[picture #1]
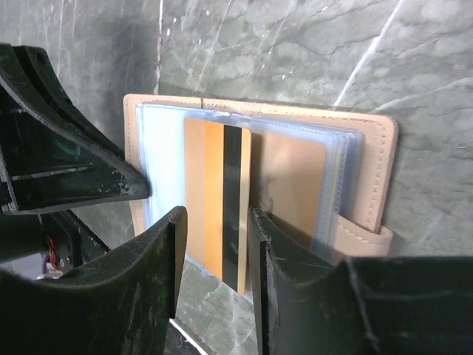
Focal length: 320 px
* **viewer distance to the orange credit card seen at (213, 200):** 7 inches
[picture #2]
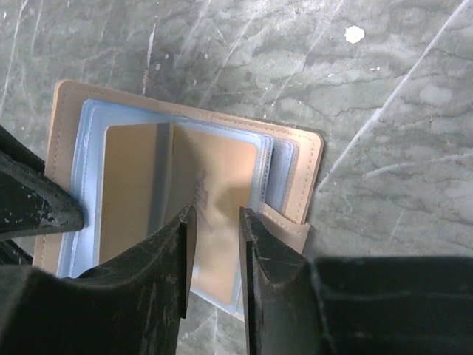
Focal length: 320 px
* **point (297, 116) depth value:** 6 inches
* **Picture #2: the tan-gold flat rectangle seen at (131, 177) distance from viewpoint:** 6 inches
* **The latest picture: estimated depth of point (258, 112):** 6 inches
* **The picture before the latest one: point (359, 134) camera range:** 5 inches
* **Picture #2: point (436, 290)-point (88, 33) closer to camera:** Point (436, 290)
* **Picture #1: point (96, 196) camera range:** 8 inches
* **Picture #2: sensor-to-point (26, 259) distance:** 12 inches
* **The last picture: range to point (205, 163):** 7 inches
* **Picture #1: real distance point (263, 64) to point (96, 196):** 5 inches
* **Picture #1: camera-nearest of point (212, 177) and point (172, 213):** Point (172, 213)
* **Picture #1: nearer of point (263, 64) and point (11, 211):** Point (263, 64)
